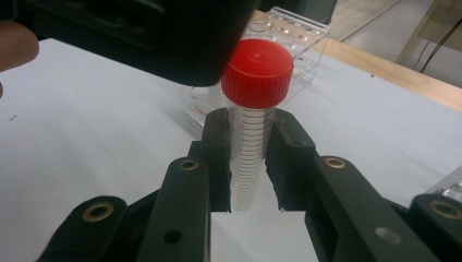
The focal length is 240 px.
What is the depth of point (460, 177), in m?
0.157
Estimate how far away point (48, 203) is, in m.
0.192
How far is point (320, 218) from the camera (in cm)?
7.1
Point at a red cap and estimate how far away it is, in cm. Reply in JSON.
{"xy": [255, 79], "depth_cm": 5.7}
